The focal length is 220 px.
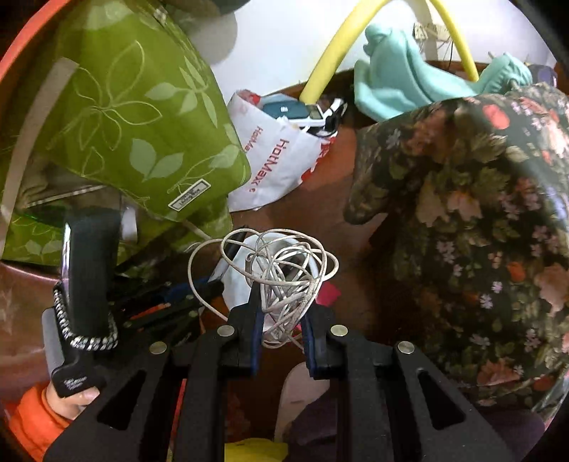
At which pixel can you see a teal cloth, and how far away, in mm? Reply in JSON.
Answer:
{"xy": [402, 85], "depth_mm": 427}

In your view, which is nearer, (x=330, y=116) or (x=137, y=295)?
(x=137, y=295)

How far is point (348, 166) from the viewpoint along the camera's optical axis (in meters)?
0.611

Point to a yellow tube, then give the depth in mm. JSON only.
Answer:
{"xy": [330, 60], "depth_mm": 517}

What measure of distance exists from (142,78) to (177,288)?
184mm

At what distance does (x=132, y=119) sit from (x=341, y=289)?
1.797ft

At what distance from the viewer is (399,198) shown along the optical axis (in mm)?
240

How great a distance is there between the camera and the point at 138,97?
0.122 m

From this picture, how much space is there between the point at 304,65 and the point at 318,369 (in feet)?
2.568

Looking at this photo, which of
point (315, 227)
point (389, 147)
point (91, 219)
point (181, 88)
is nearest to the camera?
point (91, 219)

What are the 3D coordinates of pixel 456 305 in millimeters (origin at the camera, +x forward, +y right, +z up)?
(174, 199, -79)

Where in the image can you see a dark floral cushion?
(479, 213)

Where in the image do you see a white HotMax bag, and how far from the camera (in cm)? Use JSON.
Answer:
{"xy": [274, 166], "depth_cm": 51.5}

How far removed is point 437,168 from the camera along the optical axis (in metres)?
0.154

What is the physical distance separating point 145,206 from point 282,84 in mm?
632

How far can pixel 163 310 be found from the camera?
0.137 m

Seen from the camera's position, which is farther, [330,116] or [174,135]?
[330,116]

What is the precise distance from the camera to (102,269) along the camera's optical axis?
0.263 ft

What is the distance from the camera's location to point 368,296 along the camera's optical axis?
517 millimetres

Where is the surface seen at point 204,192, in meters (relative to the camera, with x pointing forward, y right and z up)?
(0.263, -0.092, 0.053)

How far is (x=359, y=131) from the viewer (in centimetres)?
29.5
